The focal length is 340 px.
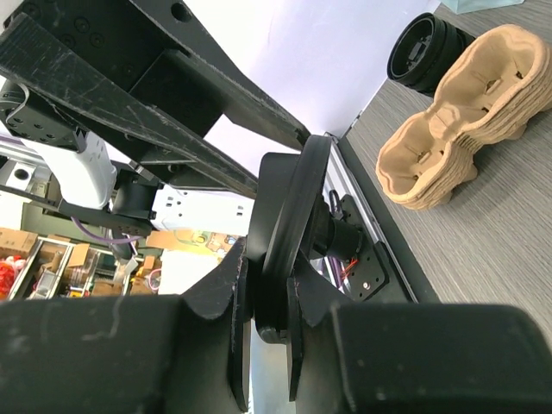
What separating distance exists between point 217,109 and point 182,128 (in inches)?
1.87

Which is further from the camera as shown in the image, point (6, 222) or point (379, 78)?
point (6, 222)

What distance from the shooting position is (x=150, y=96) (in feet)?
0.57

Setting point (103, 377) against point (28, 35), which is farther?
point (28, 35)

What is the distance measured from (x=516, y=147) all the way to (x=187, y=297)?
0.42 metres

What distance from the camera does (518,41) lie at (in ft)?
1.06

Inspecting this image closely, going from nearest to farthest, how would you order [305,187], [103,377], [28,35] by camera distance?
[103,377], [305,187], [28,35]

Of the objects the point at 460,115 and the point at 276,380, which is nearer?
the point at 460,115

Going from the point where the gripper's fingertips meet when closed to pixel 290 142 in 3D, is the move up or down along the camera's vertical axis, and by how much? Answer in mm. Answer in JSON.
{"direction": "up", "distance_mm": 48}

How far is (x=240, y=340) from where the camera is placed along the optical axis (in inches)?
2.65

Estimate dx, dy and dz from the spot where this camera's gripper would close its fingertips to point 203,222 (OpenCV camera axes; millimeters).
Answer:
(-104, 6, 344)

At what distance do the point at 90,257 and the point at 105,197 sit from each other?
13.148 feet

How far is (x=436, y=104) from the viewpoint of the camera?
40.1cm

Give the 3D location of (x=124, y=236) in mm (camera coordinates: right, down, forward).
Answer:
(-294, 58, 648)

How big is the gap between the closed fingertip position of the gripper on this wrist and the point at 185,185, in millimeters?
75

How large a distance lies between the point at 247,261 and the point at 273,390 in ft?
2.16

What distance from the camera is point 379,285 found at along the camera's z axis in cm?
49.1

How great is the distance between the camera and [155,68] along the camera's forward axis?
171 millimetres

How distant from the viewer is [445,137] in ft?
1.24

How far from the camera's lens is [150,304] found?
34mm

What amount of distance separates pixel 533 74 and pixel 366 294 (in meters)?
0.34

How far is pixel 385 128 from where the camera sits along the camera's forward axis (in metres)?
0.59

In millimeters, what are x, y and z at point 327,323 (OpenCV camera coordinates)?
(6, 14, 40)

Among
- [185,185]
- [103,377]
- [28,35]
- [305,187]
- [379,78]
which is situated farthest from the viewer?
[379,78]

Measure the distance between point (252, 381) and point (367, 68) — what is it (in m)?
0.73

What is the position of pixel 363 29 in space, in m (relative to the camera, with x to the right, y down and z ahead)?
(0.165, -0.338, 0.641)

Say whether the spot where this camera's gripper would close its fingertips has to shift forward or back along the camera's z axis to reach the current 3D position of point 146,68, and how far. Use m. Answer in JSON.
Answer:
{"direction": "forward", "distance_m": 0.019}
